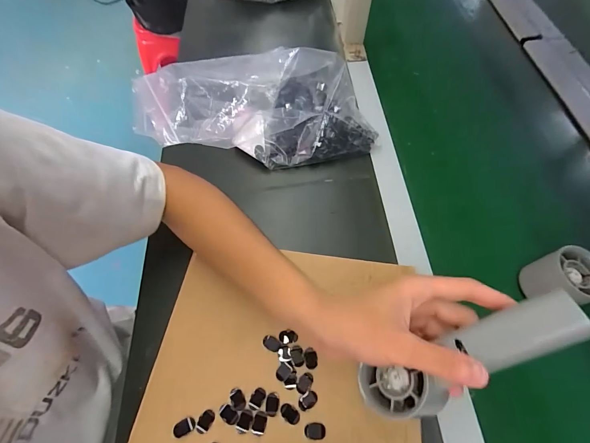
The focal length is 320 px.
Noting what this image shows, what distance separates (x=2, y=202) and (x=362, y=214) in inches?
15.08

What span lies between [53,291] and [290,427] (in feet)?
0.82

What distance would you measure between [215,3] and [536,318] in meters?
0.80

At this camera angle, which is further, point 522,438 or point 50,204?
point 522,438

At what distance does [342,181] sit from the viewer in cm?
44.3

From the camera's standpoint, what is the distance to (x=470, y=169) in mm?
775

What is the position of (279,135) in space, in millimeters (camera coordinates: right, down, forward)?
(-22, -123, 457)

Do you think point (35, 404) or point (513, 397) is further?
point (513, 397)

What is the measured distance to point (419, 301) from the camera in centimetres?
25.1

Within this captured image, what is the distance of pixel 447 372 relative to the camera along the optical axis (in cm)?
21.9

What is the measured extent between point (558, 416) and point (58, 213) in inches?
23.36

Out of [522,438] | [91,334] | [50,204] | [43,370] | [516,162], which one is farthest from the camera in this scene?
[516,162]

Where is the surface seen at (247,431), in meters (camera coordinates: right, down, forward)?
(-0.045, 0.199, 0.300)

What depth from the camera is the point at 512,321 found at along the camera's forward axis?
22.3 centimetres

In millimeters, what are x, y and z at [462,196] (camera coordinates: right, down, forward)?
(428, -65, 810)

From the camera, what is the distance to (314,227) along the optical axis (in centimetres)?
48.1

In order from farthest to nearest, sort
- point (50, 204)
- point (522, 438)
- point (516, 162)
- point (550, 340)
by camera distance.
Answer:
point (516, 162) → point (522, 438) → point (50, 204) → point (550, 340)

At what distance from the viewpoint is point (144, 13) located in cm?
95.9

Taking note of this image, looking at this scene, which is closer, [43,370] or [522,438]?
[43,370]

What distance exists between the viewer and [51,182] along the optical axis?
9.63 inches

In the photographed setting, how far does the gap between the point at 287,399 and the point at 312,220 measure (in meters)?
0.24

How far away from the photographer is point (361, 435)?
0.30 m

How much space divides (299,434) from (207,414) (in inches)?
3.58
